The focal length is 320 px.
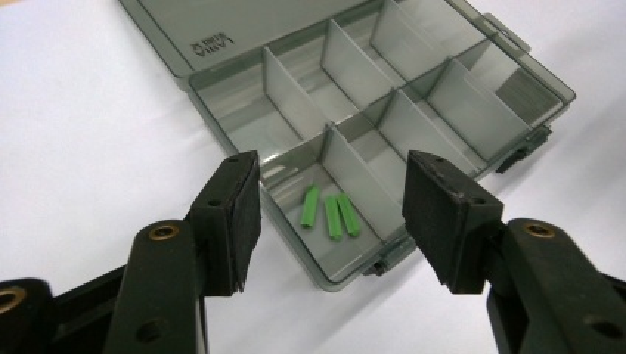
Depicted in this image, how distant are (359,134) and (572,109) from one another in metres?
0.181

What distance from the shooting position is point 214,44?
20.9 cm

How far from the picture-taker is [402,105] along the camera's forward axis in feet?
0.602

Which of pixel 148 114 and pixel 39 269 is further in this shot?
pixel 148 114

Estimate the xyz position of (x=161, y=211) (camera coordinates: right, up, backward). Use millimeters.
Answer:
(-83, -20, -177)

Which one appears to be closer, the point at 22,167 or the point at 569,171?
the point at 22,167

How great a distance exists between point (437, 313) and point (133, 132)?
0.206m

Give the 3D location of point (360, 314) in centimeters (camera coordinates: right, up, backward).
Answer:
(2.6, -7.2, -16.6)

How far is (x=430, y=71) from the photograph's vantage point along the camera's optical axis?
0.623 feet

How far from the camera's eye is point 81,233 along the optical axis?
6.58 inches

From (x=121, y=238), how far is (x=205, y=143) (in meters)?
0.070

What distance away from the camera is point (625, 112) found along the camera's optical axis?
0.255 meters

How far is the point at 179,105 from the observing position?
0.209m

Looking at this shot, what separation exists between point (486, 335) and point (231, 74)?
0.662ft

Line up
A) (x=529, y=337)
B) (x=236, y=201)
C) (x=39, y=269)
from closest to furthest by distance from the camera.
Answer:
(x=529, y=337) < (x=236, y=201) < (x=39, y=269)

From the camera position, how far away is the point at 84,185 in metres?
0.179

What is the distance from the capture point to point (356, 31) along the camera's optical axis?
0.749ft
